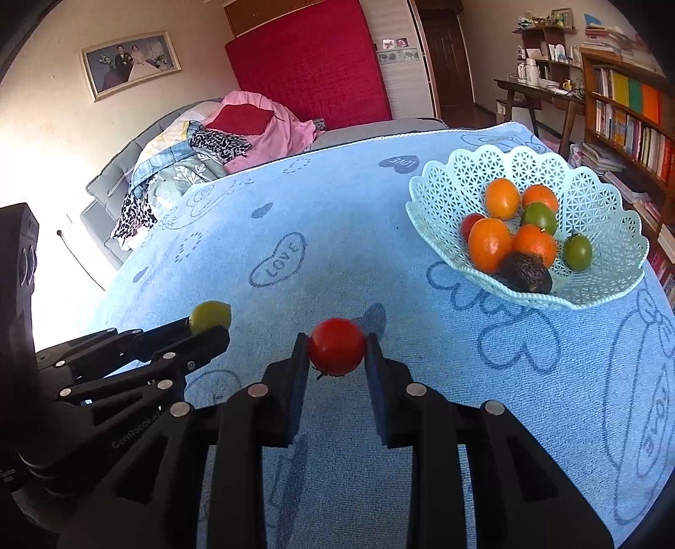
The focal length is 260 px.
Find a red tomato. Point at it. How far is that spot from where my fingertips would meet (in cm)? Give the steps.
Where the fingertips would meet: pixel (336, 348), depth ≈ 12.9 cm
Red tomato: pixel (336, 346), depth ≈ 11.2 cm
Ahead = object depth - fingertip depth = 11.2 - 12.9 = -1.7 cm
Right of the fingertips ≈ 0.0 cm
Down from the fingertips ≈ -0.6 cm
Distance = sqrt(ahead^2 + right^2 + down^2) = sqrt((-1.7)^2 + 0.0^2 + (-0.6)^2) = 1.8 cm
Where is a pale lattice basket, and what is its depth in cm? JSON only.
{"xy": [448, 191], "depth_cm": 22.7}
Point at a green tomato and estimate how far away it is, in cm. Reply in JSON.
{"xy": [207, 315], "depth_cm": 15.5}
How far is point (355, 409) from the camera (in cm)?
14.8
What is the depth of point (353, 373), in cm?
16.5
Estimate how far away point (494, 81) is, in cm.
244.7
